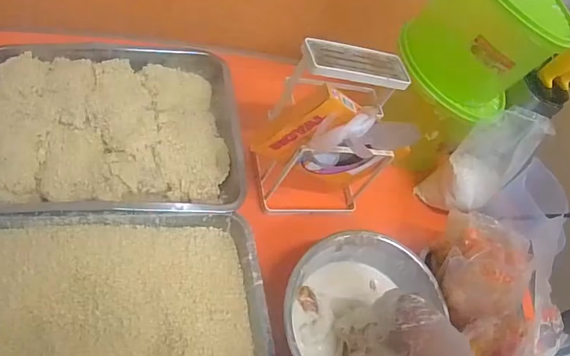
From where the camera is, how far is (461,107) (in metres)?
0.635

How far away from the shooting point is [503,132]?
62.9cm

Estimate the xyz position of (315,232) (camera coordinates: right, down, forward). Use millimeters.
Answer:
(45, 81, 674)

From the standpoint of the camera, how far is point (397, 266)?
61.4 cm

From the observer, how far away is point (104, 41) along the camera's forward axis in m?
0.626

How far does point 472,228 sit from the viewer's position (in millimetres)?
599

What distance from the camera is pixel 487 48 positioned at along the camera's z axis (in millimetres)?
537

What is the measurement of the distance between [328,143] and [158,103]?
0.860ft

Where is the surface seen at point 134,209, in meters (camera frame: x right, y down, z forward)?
(-0.178, 0.037, 0.519)

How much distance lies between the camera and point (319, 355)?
20.76 inches

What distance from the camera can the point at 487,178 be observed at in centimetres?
69.2

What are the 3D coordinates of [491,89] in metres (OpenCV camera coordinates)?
(0.309, -0.136, 0.624)

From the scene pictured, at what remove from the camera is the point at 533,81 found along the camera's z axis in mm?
663
